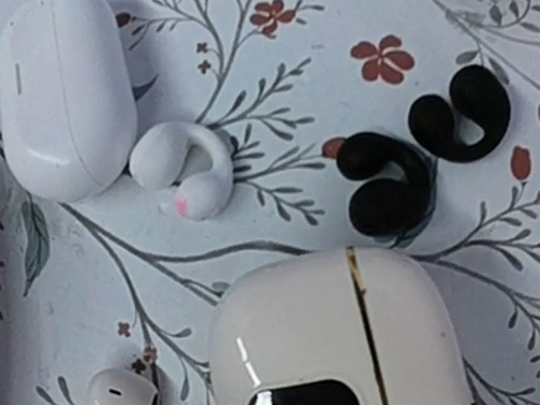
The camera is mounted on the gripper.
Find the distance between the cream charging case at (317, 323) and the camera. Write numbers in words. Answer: Seventy-nine millimetres
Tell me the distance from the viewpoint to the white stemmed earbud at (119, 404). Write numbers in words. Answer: One hundred eleven millimetres
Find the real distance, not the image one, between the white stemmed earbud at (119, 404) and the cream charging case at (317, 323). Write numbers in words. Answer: Sixty-one millimetres
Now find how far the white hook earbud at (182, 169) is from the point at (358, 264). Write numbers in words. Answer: Sixty-three millimetres
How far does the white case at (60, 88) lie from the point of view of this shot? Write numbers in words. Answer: One hundred nineteen millimetres
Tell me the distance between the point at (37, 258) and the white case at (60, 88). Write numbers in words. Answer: Fifty millimetres
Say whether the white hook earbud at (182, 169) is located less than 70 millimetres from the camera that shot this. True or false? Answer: False
